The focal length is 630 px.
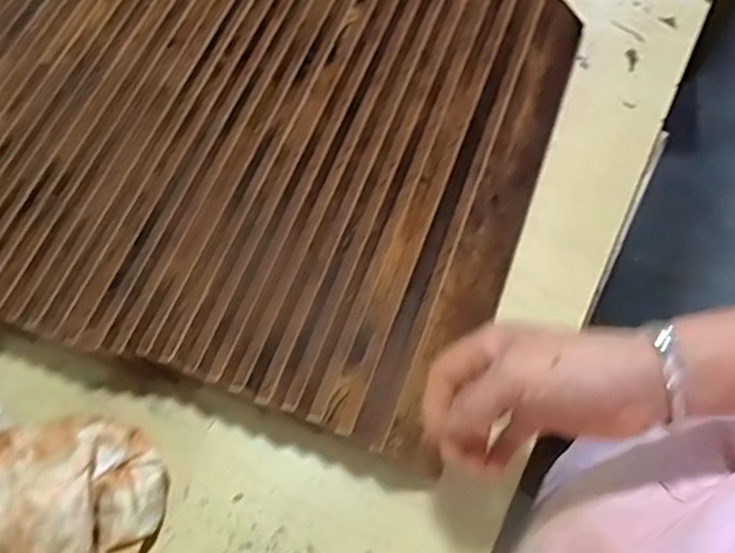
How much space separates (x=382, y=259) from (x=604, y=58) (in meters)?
0.335

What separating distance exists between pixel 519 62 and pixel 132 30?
14.22 inches

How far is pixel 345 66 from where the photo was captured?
0.573 m

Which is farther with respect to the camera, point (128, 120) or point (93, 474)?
point (128, 120)

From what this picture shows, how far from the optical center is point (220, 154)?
1.752 ft

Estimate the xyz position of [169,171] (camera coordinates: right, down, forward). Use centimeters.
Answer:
(-16.9, -8.9, 52.6)

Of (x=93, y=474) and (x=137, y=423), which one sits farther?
(x=137, y=423)

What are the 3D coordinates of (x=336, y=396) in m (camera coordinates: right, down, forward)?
(-0.024, 0.086, 0.456)

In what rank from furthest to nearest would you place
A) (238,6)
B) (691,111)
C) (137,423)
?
(691,111)
(238,6)
(137,423)

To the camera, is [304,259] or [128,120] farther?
[128,120]

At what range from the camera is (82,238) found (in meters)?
0.499

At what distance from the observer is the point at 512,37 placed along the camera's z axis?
59.3 centimetres

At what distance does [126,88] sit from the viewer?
564 mm

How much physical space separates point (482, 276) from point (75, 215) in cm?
33.6

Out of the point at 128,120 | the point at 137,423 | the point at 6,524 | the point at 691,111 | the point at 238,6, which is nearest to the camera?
the point at 6,524

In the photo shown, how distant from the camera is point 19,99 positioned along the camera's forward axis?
55.5cm

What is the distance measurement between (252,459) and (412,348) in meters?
0.152

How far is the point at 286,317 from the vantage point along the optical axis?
0.480 m

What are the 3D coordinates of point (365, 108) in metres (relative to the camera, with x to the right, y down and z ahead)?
(-0.004, -0.148, 0.560)

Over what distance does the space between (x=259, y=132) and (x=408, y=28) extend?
0.577ft

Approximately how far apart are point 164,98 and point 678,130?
1439 millimetres

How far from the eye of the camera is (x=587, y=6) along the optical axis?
664 mm

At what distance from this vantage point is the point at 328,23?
594mm
